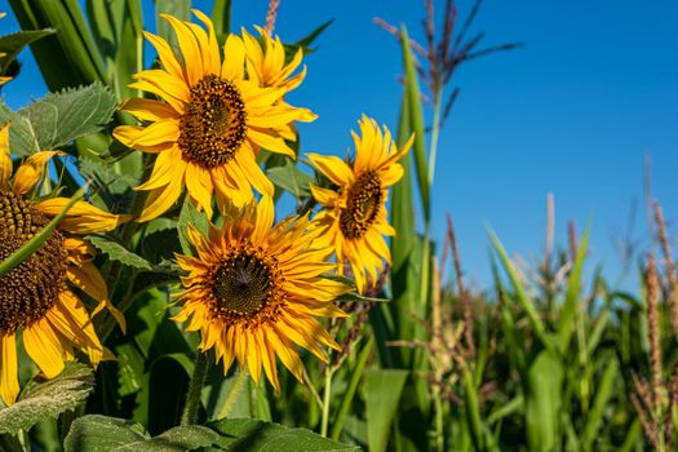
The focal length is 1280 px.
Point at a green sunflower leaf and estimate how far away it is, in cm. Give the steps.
Location: (70, 114)
Endpoints: (34, 127), (115, 100)
Size in pixels = sqrt((115 - 34)^2 + (127 - 100)^2) = 85 px
Real size ≈ 6.1 cm
Depth = focal length * real size / size in pixels = 1280 * 6.1 / 85 = 91.9 cm
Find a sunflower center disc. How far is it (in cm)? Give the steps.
Location: (212, 123)
Endpoints: (204, 167), (221, 79)
Size in pixels = sqrt((221 - 204)^2 + (167 - 79)^2) = 90 px
Real size ≈ 6.3 cm
Depth = focal length * real size / size in pixels = 1280 * 6.3 / 90 = 89.6 cm
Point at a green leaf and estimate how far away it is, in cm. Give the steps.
Location: (416, 120)
Endpoints: (403, 25), (426, 221)
Size in pixels = sqrt((426 - 403)^2 + (221 - 25)^2) = 197 px
Real size ≈ 21.7 cm
Depth = focal length * real size / size in pixels = 1280 * 21.7 / 197 = 141.0 cm
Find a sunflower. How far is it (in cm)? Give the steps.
Location: (207, 122)
Endpoints: (196, 10), (209, 215)
Size in pixels = sqrt((209 - 196)^2 + (215 - 10)^2) = 205 px
Real size ≈ 14.3 cm
Depth = focal length * real size / size in pixels = 1280 * 14.3 / 205 = 89.3 cm
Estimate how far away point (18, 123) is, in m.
0.90
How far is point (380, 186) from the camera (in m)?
1.02
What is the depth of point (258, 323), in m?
0.88
